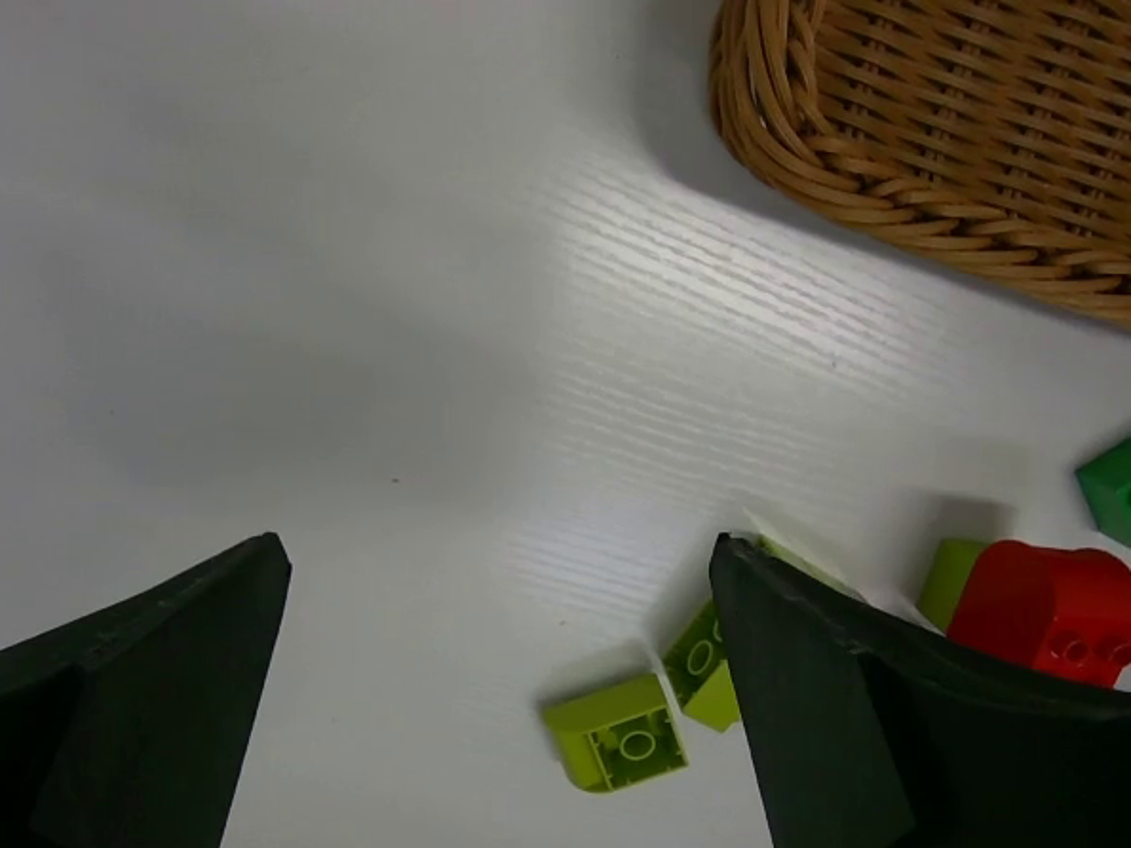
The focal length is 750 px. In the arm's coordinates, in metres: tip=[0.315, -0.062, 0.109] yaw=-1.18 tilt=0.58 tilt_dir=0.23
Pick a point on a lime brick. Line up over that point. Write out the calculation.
Lime brick: pixel (618, 731)
Spot straight below the gripper: (475, 422)
Error right in the image ~ 0.049 m
Error up in the image ~ -0.117 m
Image right, in the arm's axes = (cos(yaw), sin(yaw)) = (cos(-1.18), sin(-1.18)) = (0.381, -0.925)
Image up, in the arm's axes = (-sin(yaw), cos(yaw)) = (0.925, 0.381)
Move = error right * image right + error up * image up = 0.049 * (0.381, -0.925) + (-0.117) * (0.925, 0.381) = (-0.090, -0.090) m
Target = tip + move = (0.315, -0.062) + (-0.090, -0.090) = (0.225, -0.152) m
Length of the move = sqrt((-0.090)**2 + (-0.090)**2) = 0.127 m
Lined up already (within 0.02 m)? 0.127 >= 0.02, so no
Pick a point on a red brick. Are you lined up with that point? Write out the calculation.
Red brick: pixel (1046, 609)
Spot straight below the gripper: (475, 422)
Error right in the image ~ 0.174 m
Error up in the image ~ -0.052 m
Image right, in the arm's axes = (cos(yaw), sin(yaw)) = (cos(-1.18), sin(-1.18)) = (0.381, -0.925)
Image up, in the arm's axes = (-sin(yaw), cos(yaw)) = (0.925, 0.381)
Move = error right * image right + error up * image up = 0.174 * (0.381, -0.925) + (-0.052) * (0.925, 0.381) = (0.018, -0.181) m
Target = tip + move = (0.315, -0.062) + (0.018, -0.181) = (0.333, -0.243) m
Length of the move = sqrt(0.018**2 + (-0.181)**2) = 0.182 m
Lined up (within 0.02 m)? 0.182 >= 0.02, so no
